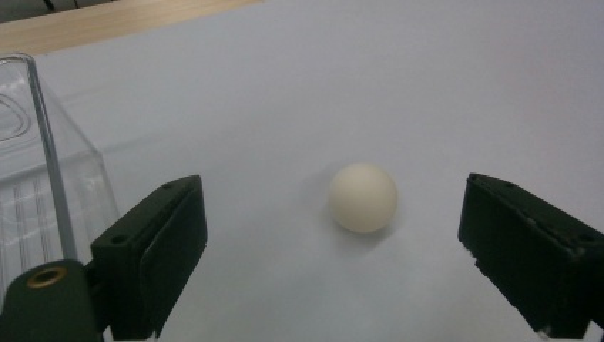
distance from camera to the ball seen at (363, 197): 164 millimetres
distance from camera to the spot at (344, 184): 168 millimetres
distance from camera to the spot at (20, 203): 183 millimetres
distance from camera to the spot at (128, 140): 213 millimetres
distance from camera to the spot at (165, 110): 230 millimetres
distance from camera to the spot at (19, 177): 191 millimetres
